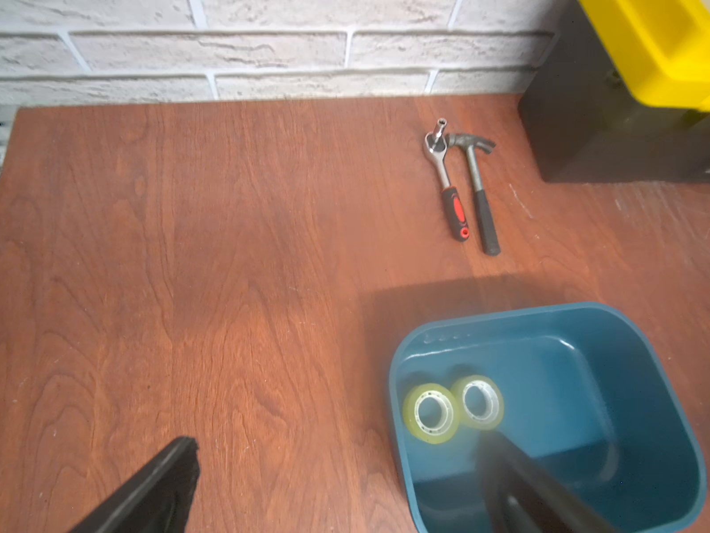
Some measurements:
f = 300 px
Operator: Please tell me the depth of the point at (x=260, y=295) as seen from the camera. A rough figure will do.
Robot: 0.32 m
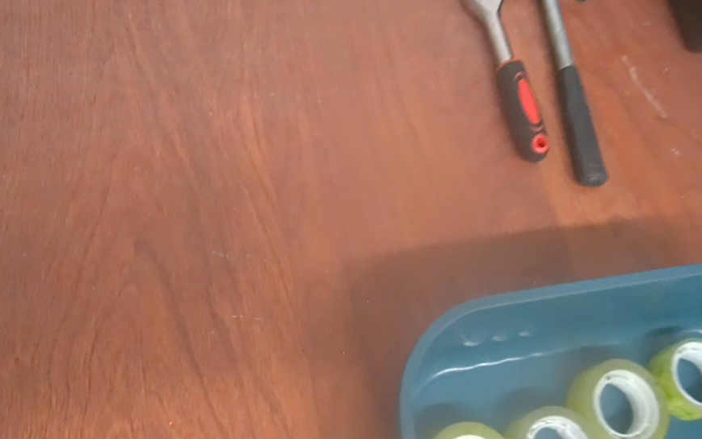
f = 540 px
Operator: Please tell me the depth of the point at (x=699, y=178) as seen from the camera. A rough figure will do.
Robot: 0.38 m
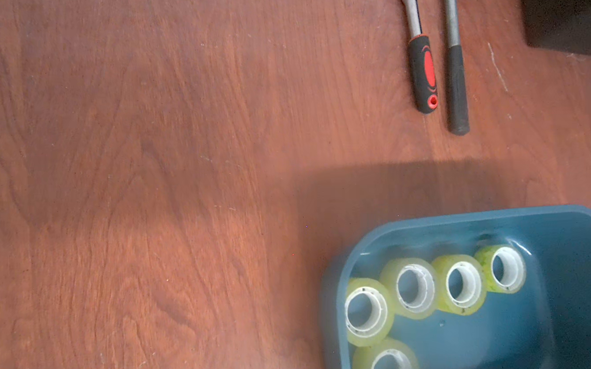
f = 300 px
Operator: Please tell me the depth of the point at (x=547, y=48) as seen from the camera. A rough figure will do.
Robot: 0.35 m
